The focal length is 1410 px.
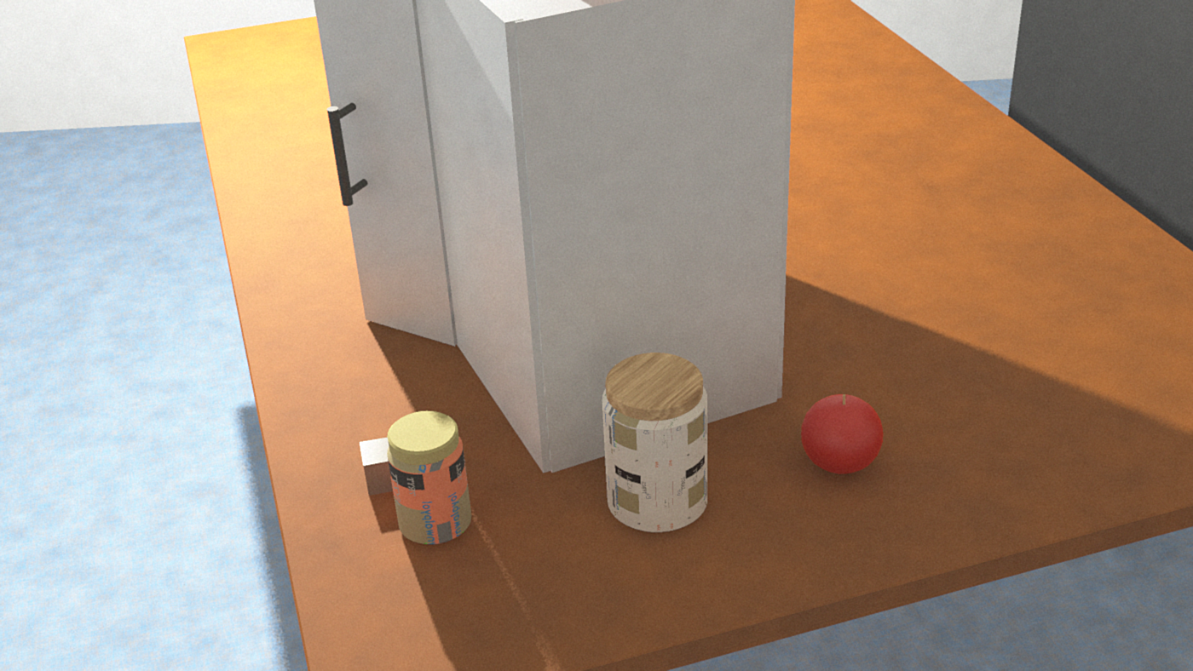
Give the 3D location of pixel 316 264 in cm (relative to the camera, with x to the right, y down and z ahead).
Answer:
(-32.8, -8.3, 165.9)

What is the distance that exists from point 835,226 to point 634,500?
586 millimetres

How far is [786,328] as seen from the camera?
1.502 meters

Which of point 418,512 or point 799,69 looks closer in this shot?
point 418,512

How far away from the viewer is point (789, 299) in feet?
5.081

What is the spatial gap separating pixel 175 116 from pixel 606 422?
10.071ft

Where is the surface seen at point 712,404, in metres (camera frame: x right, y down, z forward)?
(0.112, 0.066, 1.360)

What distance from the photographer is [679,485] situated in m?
1.211

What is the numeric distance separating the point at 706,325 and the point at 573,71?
30.0 centimetres

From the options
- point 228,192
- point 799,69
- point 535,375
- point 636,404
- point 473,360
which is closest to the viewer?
point 636,404

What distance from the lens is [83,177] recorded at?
12.155 feet

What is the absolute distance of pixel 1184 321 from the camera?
147.8 cm

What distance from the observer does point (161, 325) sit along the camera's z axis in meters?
3.085

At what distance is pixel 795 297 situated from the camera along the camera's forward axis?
5.089 feet

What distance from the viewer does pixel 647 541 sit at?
1233 mm

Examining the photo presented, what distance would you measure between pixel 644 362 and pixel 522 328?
116mm

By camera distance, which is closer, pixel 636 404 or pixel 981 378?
pixel 636 404
